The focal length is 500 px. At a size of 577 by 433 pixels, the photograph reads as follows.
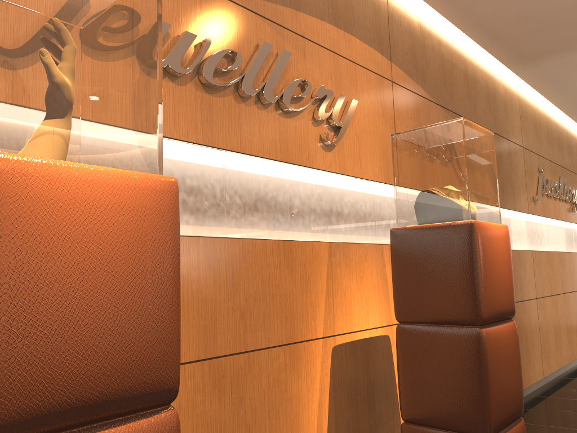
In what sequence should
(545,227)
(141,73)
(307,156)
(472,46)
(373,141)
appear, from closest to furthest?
(141,73) < (307,156) < (373,141) < (472,46) < (545,227)

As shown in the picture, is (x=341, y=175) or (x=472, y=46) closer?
(x=341, y=175)

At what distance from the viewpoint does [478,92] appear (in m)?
4.72

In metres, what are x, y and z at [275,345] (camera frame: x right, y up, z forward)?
(-0.06, -0.62, 2.40)

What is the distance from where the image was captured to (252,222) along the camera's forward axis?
7.79 ft

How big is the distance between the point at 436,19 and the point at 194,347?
11.3ft

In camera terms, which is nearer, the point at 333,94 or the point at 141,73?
the point at 141,73

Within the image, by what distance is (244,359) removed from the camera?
88.4 inches

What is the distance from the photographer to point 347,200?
117 inches

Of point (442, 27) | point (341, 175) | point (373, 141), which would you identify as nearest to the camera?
point (341, 175)

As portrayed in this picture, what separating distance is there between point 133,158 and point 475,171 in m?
1.88

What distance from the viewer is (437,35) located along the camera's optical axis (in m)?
4.17

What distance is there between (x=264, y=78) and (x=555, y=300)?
16.3ft

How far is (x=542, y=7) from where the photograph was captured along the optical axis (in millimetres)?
3956

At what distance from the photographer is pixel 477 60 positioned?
4.79m

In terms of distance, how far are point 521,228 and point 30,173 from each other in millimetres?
5262

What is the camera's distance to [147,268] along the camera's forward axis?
101 cm

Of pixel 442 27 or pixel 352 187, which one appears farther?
pixel 442 27

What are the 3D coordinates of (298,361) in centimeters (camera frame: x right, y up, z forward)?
(5, -72, 250)

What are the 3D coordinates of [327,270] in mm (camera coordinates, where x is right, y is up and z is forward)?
(216, -300, 2752)

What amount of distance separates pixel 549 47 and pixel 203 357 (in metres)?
4.39

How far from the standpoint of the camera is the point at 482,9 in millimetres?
3968

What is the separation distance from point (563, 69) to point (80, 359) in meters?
5.70
